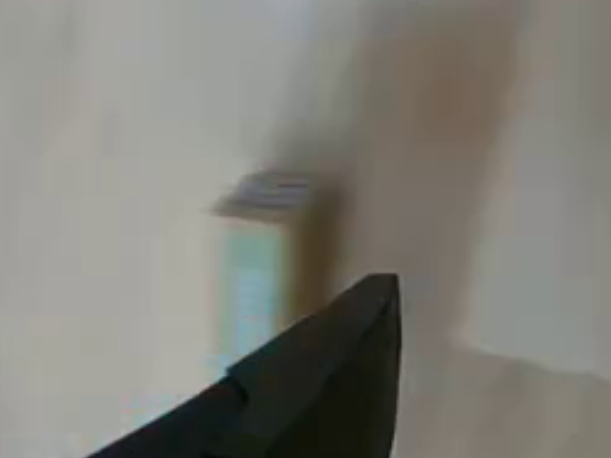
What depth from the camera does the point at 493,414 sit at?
18.5 cm

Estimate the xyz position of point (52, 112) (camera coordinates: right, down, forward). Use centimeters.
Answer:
(-5.3, -2.6, 18.5)

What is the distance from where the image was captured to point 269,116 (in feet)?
0.563

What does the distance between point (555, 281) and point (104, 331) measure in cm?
10.7

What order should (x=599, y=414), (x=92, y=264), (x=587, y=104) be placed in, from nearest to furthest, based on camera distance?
1. (x=587, y=104)
2. (x=599, y=414)
3. (x=92, y=264)

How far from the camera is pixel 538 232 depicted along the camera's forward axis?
0.541 feet

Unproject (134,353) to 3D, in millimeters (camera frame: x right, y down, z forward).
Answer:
(-39, 29, 204)

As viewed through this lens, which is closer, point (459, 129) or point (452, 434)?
point (459, 129)

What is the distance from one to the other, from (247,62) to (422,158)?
41mm

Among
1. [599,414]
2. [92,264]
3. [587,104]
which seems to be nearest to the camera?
[587,104]

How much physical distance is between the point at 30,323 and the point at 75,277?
0.019 metres

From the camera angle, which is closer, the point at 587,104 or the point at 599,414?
the point at 587,104

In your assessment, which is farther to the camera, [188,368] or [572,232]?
[188,368]

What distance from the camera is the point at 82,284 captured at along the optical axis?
0.201m

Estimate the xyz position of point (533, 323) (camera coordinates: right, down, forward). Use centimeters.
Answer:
(5.1, 2.1, 17.3)

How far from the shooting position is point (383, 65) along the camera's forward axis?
161 millimetres

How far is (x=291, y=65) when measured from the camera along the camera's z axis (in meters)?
0.166

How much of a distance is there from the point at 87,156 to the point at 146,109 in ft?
0.060

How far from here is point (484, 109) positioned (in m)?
0.158

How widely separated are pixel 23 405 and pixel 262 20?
0.384ft

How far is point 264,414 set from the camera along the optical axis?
70 millimetres

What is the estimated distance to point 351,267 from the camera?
0.180 m
